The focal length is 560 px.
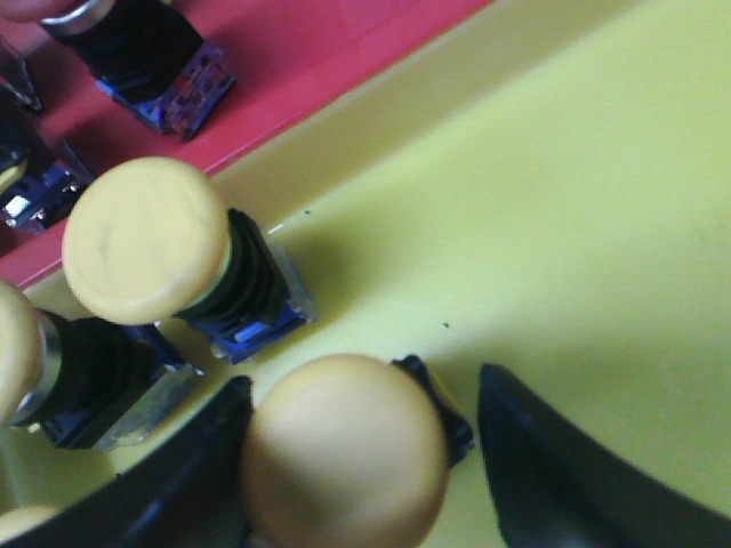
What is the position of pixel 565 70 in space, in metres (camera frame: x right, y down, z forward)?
(0.071, -0.066, 0.197)

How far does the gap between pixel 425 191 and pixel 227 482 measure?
126 mm

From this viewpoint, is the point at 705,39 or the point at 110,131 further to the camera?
the point at 110,131

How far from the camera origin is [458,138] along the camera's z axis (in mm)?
197

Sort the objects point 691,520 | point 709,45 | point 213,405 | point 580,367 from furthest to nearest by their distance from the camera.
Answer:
point 709,45 > point 580,367 > point 213,405 > point 691,520

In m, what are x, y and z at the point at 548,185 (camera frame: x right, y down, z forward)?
(0.062, -0.025, 0.186)

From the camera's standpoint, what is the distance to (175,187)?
12.4 centimetres

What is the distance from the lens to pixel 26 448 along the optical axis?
0.172 meters

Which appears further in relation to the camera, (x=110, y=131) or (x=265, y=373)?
(x=110, y=131)

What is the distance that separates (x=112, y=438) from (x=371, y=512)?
10.8cm

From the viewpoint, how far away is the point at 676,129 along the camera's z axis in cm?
18.3

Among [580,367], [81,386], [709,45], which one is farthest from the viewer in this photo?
[709,45]

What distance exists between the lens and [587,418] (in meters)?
0.164

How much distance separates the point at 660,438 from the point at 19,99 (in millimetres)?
254

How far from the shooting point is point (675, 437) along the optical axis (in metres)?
0.158

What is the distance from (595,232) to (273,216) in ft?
0.353

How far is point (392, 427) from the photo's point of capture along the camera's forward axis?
0.328ft

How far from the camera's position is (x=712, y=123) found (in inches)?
7.16

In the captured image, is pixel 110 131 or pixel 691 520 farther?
pixel 110 131

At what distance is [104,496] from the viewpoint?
0.240ft

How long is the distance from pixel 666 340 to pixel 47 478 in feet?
0.618

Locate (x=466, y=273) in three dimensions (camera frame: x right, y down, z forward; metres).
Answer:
(0.034, 0.004, 0.183)

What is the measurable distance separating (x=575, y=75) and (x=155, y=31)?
140 mm
